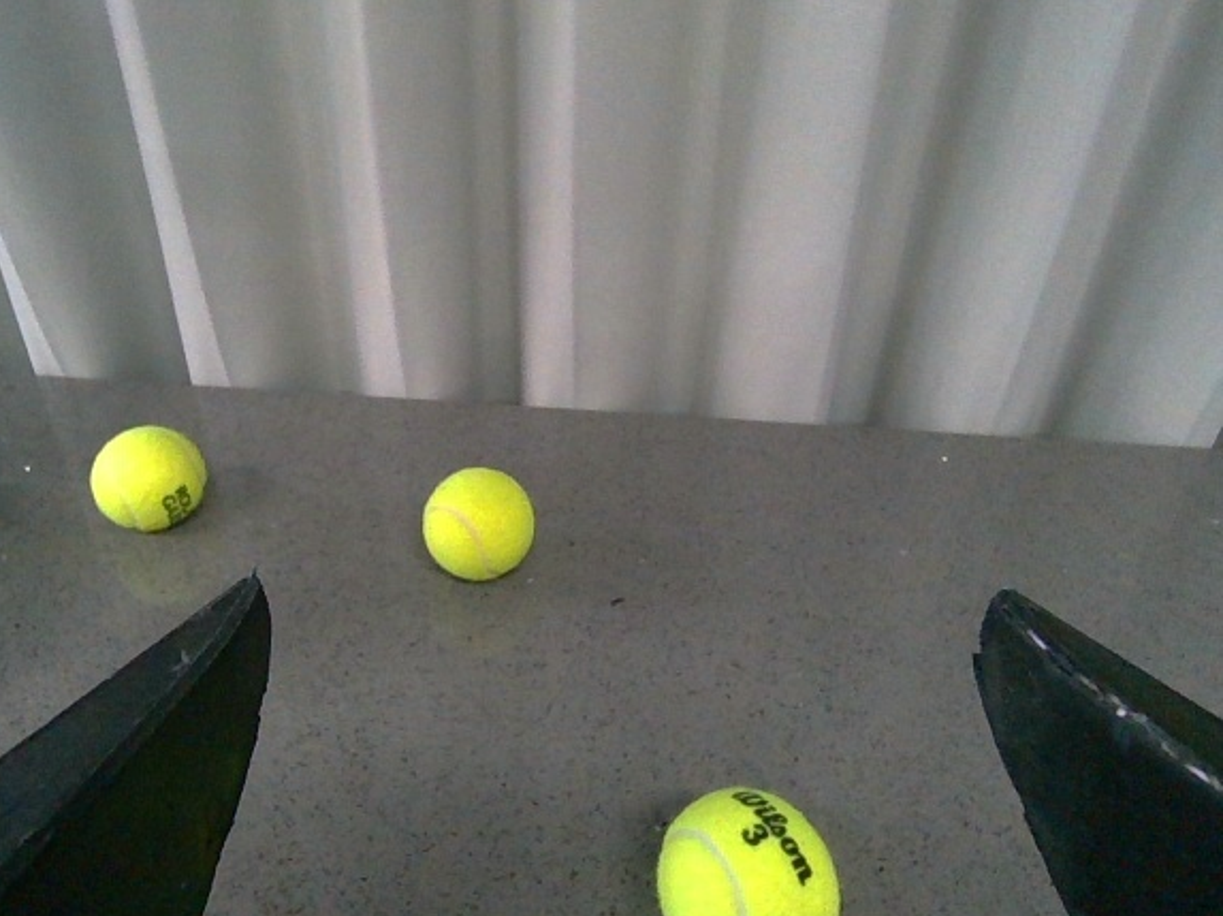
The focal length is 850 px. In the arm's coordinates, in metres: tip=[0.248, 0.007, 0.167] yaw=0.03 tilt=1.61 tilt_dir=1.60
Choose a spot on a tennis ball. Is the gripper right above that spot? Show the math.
Tennis ball: pixel (741, 855)
Spot straight below the gripper: below the picture
Error right in the picture ≈ 0.059 m
Error up in the picture ≈ 0.117 m
Picture right, in the arm's axes = (cos(yaw), sin(yaw)) = (cos(0.03), sin(0.03)) = (1.000, 0.030)
Picture up, in the arm's axes = (-sin(yaw), cos(yaw)) = (-0.030, 1.000)
Move = error right * picture right + error up * picture up = 0.059 * (1.000, 0.030) + 0.117 * (-0.030, 1.000) = (0.055, 0.119) m
Goal = tip + move = (0.248, 0.007) + (0.055, 0.119) = (0.303, 0.126) m
Distance to move = sqrt(0.055^2 + 0.119^2) = 0.131 m
Lined up (within 0.02 m)? 0.131 >= 0.02, so no
